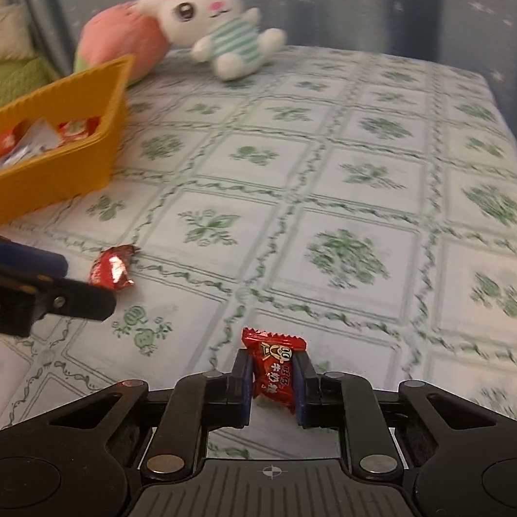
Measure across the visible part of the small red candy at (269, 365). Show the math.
Actual size ≈ 2.5 cm
Edge pixels: (264, 396), (275, 333)
Size in the image = sqrt((275 - 264)^2 + (396 - 333)^2) = 64 px
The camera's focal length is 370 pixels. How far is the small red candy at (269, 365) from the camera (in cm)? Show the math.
Depth = focal length * actual size / size in the image = 370 * 2.5 / 64 = 14.5 cm
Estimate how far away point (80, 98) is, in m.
0.370
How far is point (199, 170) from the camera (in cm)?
29.8
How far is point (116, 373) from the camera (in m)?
0.186
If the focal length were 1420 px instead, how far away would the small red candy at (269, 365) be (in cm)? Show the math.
Depth = focal length * actual size / size in the image = 1420 * 2.5 / 64 = 55.5 cm
